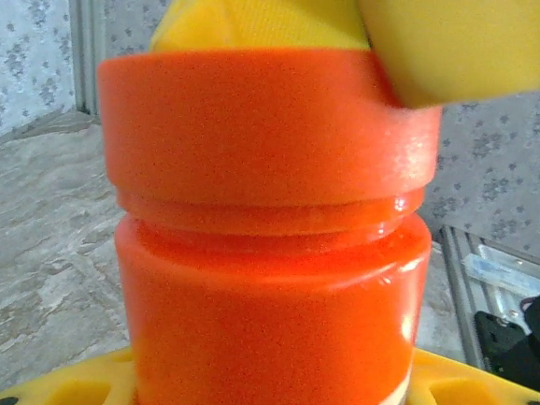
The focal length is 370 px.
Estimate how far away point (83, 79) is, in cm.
68.0
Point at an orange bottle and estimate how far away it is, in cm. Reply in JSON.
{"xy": [271, 170], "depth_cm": 4.0}
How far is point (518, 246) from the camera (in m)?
0.678
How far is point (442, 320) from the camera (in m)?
0.496
